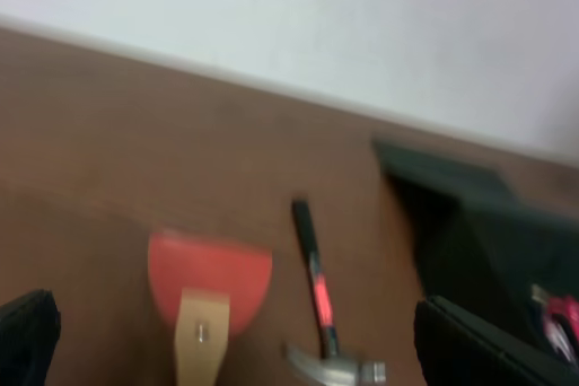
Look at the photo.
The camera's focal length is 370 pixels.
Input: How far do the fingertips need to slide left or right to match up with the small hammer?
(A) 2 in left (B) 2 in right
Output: B
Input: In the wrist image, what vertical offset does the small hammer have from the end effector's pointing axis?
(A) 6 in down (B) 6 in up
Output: A
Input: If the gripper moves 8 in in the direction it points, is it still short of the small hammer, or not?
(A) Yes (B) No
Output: B
